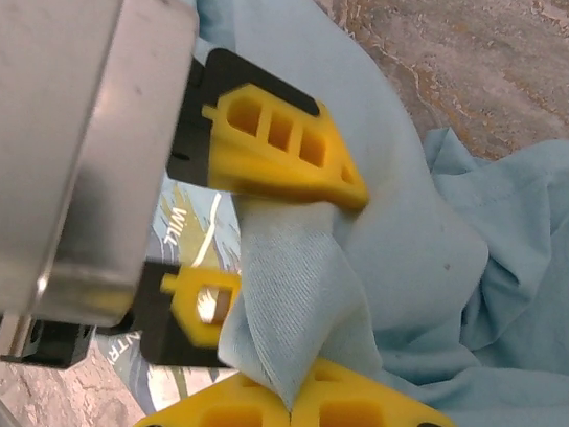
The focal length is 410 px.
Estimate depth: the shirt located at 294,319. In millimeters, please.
75 millimetres.

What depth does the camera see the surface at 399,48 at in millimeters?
292 millimetres.

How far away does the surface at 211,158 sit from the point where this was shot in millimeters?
108 millimetres.

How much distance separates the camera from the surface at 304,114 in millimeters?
125 millimetres.

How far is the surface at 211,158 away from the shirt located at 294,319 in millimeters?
52 millimetres.

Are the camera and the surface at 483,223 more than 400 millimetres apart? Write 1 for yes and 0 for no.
0

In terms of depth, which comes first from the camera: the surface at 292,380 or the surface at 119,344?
The surface at 292,380.

